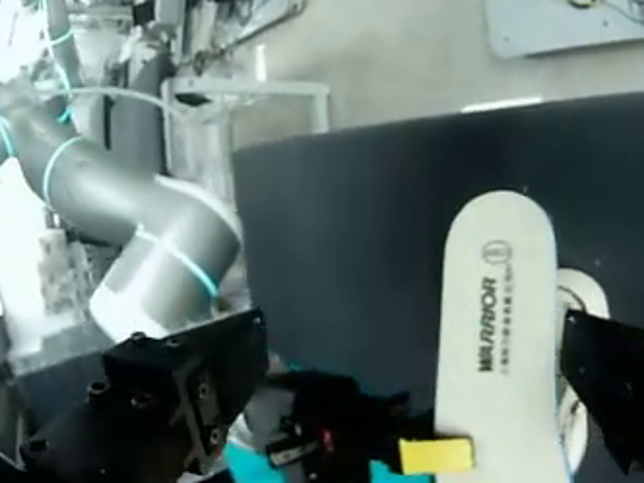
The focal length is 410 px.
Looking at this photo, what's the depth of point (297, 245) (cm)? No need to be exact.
62 centimetres

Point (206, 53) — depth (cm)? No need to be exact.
250 centimetres

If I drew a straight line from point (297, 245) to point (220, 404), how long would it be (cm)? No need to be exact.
53 centimetres

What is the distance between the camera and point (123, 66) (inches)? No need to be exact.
153 inches

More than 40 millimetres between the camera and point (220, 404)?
yep

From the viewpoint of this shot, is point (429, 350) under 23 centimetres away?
nope

